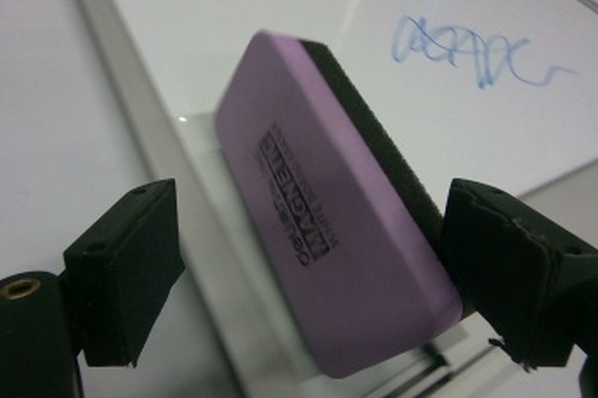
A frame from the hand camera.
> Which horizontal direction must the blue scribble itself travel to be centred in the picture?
left
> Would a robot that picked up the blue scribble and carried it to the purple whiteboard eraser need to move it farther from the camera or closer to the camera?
closer
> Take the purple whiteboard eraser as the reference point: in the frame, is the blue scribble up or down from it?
up
